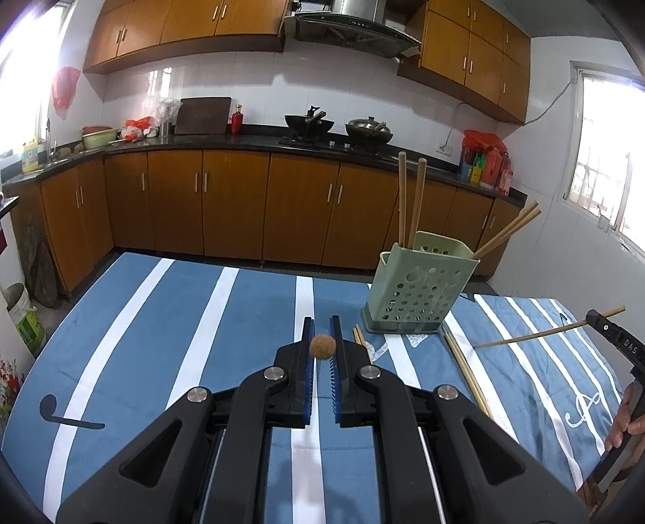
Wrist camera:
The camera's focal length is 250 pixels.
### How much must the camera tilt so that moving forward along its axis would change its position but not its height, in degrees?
30 deg

